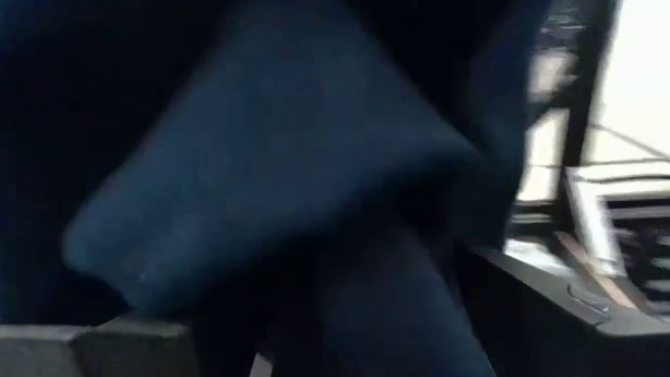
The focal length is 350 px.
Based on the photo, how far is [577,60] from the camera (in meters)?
0.45

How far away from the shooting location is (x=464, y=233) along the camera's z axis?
9.9 centimetres

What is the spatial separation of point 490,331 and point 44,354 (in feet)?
0.29

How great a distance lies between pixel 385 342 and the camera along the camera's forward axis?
70mm

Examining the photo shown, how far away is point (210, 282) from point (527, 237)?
23.01 inches

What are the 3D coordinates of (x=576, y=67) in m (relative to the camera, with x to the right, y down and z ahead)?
(0.312, -0.156, 0.454)

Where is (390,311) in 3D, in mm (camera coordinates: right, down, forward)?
(11, 25, 70)

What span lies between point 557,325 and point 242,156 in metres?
0.07

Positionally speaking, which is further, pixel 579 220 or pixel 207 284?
pixel 579 220

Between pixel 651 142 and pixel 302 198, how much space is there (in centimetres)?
352.9

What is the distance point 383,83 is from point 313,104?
0.049 ft

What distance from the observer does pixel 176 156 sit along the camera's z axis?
64 mm

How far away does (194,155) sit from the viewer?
0.06 m

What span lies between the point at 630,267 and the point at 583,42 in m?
0.37

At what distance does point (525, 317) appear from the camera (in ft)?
0.24

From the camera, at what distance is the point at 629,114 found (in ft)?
10.33

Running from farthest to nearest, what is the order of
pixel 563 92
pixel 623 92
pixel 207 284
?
pixel 623 92
pixel 563 92
pixel 207 284

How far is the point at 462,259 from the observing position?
0.325 feet

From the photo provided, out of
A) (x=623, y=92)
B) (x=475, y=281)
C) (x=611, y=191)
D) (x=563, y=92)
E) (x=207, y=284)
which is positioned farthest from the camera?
(x=623, y=92)

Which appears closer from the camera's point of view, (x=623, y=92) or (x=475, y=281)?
(x=475, y=281)

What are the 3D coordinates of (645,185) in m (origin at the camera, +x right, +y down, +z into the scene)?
(0.551, -0.006, 0.623)

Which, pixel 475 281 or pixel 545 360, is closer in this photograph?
pixel 545 360

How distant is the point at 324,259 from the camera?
0.239 feet
